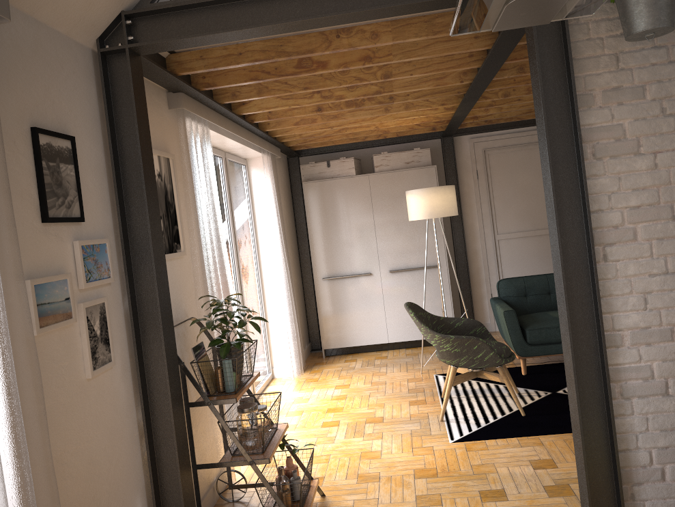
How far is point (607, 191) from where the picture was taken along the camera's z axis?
8.17 feet

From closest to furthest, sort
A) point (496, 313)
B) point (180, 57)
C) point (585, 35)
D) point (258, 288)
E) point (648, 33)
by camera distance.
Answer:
point (648, 33)
point (585, 35)
point (180, 57)
point (496, 313)
point (258, 288)

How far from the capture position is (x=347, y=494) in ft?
11.2

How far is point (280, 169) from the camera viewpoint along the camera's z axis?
266 inches

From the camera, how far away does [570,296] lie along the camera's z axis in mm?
2493

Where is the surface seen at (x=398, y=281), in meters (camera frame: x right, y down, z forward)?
(0.68, 0.31, 6.75)

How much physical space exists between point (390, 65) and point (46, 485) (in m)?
3.00

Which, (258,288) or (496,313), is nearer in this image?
(496,313)

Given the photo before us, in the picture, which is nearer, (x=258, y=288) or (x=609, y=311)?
(x=609, y=311)

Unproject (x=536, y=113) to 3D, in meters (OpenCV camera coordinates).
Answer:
(0.83, -0.59, 2.50)

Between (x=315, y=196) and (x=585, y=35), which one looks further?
(x=315, y=196)

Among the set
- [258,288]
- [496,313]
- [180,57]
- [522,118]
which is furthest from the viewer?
[522,118]

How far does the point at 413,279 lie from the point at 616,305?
13.9ft

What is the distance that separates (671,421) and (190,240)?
2.58m

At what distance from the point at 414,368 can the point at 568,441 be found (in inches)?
89.9

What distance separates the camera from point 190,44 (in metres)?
2.60

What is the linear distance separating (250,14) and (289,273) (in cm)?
389

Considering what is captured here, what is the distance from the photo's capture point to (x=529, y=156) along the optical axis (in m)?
7.08

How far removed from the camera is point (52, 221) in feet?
6.99

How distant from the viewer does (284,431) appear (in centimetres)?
329

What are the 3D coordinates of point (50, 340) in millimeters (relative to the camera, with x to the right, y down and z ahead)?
(-984, 298, 2089)

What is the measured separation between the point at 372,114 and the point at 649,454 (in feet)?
11.4

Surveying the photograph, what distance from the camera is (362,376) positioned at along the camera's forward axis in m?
5.88
